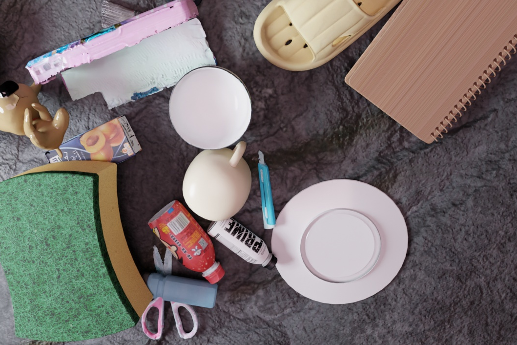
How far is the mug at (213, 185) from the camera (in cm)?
63.5
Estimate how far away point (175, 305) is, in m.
0.731
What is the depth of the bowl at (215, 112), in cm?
62.6
